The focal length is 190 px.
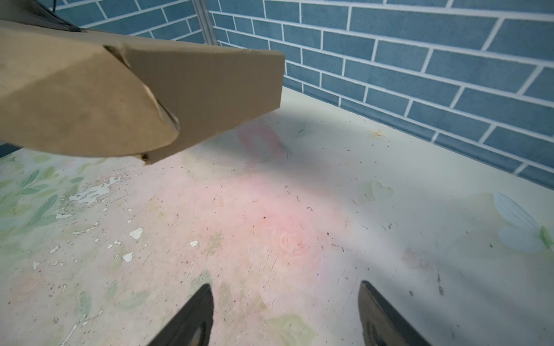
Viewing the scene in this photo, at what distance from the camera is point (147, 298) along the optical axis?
24.2 cm

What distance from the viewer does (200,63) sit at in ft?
0.387

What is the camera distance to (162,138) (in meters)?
0.078

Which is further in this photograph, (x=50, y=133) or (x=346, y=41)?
(x=346, y=41)

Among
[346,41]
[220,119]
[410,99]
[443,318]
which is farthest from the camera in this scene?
[346,41]

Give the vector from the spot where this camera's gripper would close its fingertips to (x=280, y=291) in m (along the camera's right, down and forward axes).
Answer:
(-0.001, 0.072, 0.138)

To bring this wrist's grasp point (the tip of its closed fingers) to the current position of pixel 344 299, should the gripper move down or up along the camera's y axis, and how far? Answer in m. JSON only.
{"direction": "down", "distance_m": 0.075}

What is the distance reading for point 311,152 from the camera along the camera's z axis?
37.7cm

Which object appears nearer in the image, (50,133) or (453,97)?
(50,133)

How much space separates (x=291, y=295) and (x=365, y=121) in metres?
0.352

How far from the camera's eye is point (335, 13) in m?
0.387

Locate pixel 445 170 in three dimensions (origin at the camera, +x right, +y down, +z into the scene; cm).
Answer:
(26.6, -1.7, 31.8)

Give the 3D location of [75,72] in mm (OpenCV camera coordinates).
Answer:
(-77, -38, 72)

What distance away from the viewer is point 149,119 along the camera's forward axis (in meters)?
0.077

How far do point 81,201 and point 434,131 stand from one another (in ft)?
2.211

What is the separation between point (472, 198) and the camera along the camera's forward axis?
28.3cm

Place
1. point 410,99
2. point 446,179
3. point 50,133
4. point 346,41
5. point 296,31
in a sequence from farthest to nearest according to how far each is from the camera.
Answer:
point 296,31, point 346,41, point 410,99, point 446,179, point 50,133

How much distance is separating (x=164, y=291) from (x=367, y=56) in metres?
0.502

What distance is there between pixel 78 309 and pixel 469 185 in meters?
0.563

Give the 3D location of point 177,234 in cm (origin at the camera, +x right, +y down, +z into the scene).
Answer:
(-15.8, 7.5, 29.4)

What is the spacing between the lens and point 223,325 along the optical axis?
21.7 centimetres

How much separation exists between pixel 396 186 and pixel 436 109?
0.169 m

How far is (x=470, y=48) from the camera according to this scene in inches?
11.03

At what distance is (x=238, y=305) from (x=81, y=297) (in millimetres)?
212

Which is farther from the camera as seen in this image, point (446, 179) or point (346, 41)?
point (346, 41)

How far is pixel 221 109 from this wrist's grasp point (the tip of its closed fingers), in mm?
121

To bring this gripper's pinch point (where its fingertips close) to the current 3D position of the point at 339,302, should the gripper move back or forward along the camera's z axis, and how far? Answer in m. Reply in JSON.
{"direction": "forward", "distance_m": 0.126}
